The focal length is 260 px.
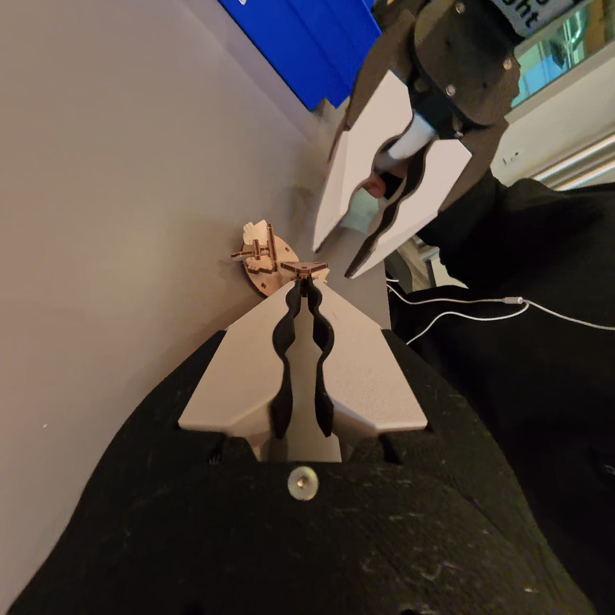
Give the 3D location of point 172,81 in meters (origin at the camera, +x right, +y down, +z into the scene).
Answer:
(-0.093, -0.156, 0.178)

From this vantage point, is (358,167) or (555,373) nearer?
(358,167)

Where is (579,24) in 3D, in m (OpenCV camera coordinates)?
(2.956, -3.070, 2.799)

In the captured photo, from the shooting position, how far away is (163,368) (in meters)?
0.12

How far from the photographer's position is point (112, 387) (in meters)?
0.10

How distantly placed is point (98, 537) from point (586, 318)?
0.32 meters

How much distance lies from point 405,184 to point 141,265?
15.6cm

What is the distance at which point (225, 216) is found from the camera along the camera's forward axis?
171 mm

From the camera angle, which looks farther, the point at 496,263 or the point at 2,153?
the point at 496,263

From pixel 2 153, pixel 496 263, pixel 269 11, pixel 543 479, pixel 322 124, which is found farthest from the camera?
pixel 322 124

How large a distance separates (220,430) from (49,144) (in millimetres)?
145

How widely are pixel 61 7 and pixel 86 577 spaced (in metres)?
0.24

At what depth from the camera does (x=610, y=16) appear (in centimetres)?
260.5

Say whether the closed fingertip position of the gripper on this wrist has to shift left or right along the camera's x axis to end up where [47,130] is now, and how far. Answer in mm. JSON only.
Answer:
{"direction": "left", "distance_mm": 115}

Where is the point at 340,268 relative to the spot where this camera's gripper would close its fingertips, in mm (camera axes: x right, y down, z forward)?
(32, -23, 99)

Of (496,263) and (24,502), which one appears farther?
(496,263)

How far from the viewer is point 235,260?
0.15m

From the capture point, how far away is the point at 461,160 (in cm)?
15.2

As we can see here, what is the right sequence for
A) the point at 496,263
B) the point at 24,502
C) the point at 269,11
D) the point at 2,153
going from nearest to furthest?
the point at 24,502, the point at 2,153, the point at 269,11, the point at 496,263

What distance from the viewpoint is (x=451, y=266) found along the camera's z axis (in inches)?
14.99

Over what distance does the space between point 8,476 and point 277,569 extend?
9.2cm

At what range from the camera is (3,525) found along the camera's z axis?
0.240 ft

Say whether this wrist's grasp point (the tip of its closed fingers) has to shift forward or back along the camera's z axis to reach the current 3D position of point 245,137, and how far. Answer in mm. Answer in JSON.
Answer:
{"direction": "forward", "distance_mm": 62}

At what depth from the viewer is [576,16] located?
2.76 metres

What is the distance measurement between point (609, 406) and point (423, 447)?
0.786 feet

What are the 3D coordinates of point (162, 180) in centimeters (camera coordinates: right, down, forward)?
(-8.2, -7.2, 14.7)

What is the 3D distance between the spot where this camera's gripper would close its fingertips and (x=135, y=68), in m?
0.17
